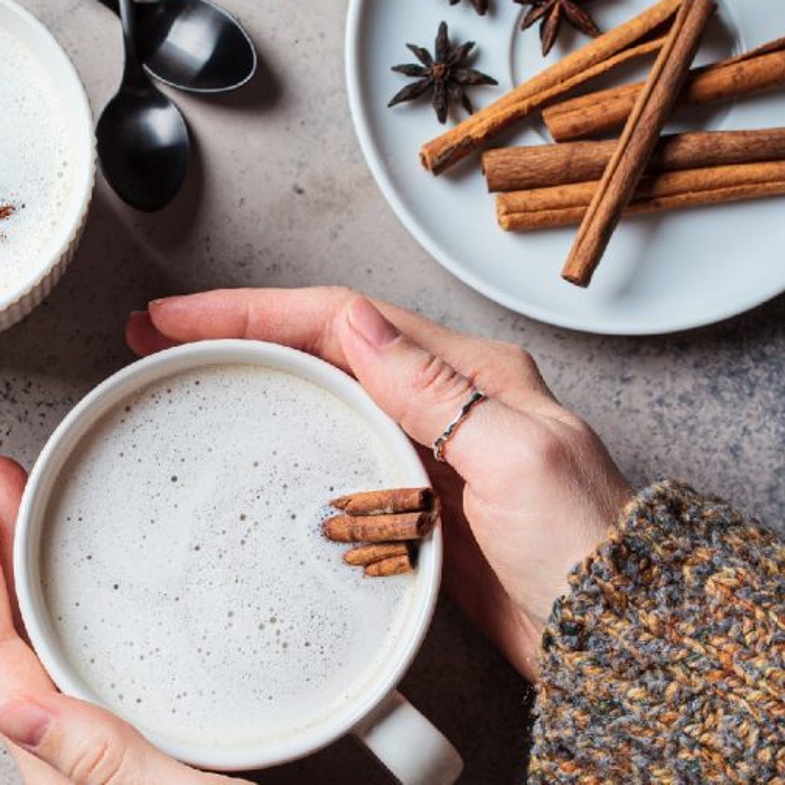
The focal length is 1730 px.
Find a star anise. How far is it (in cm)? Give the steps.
Position in the image: (440, 75)
Endpoints: (390, 98), (495, 78)
Apparent span = √((495 - 390)² + (98 - 78)²) = 107 px
Real span ≈ 2.8 cm
Depth = focal length · real span / apparent span = 1730 · 2.8 / 107 = 45.3 cm
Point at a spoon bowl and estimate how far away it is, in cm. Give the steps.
Position in the image: (145, 148)
Endpoints: (134, 92), (154, 209)
Apparent span = √((154 - 134)² + (209 - 92)²) = 119 px
Real span ≈ 3.2 cm
Depth = focal length · real span / apparent span = 1730 · 3.2 / 119 = 46.5 cm
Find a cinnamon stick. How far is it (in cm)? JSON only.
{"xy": [600, 153], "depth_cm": 46.2}
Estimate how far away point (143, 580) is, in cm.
41.0
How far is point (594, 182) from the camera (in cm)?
46.4
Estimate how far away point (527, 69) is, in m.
0.473
